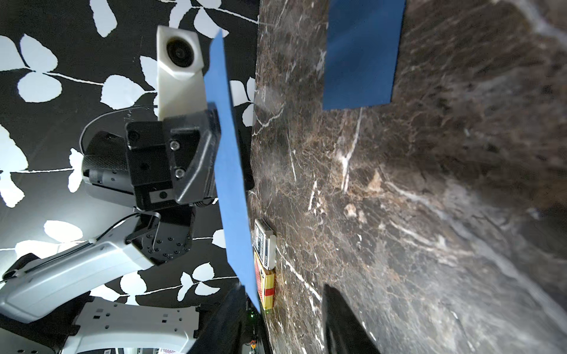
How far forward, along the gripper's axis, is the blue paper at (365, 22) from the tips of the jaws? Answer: 12 centimetres
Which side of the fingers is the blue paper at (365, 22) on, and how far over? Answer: right 6 centimetres
